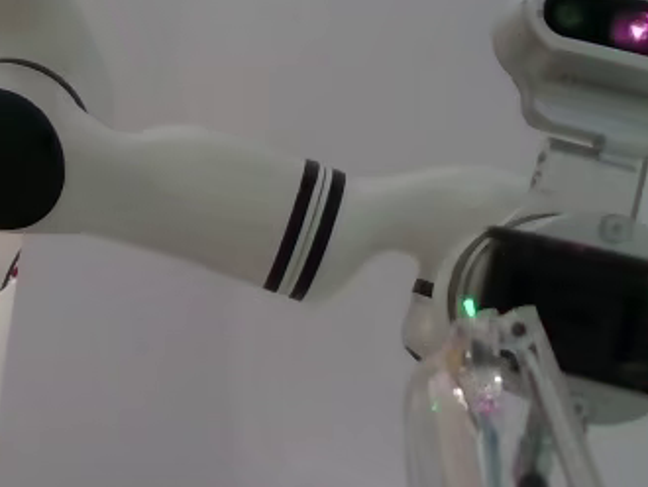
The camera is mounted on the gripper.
Input: Looking at this photo, is pixel 281,478 or pixel 240,193 farther from where the picture was taken? Tell me briefly.
Output: Pixel 281,478, I'd say.
Input: I'd like the distance from the camera to pixel 285,73. I need it in meters. A rough figure will do. Tell me briefly.
Output: The depth is 0.85 m.
Input: How far does pixel 281,478 sit from pixel 285,73 in meters? A rough figure will do. Tell me briefly.
Output: They're about 0.30 m apart.
Input: Quick one: pixel 564,271 nearer the lens than pixel 183,281?
Output: yes
